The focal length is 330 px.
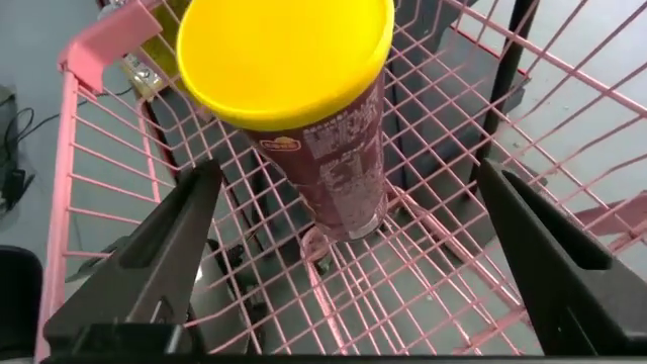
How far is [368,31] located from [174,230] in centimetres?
8.5

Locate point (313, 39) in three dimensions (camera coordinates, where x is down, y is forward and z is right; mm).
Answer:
(-47, 110, -3)

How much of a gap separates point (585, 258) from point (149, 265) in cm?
10.7

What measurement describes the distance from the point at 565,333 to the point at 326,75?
9.4cm

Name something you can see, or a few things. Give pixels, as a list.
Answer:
- can (338, 152)

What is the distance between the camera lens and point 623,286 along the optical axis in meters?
0.072

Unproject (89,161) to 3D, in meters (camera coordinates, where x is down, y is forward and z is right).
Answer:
(-0.080, 1.353, -0.950)

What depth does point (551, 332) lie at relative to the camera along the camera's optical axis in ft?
0.274

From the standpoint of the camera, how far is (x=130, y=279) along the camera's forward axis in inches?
3.03

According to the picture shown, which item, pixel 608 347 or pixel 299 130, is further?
pixel 299 130

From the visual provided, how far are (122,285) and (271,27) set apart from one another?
90 mm

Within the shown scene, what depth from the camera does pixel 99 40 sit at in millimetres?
269

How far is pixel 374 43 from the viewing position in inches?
4.17

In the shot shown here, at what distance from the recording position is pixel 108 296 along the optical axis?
72 millimetres

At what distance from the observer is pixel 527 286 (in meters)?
0.095

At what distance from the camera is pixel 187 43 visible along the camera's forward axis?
11.7 centimetres

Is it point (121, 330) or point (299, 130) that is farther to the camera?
point (299, 130)
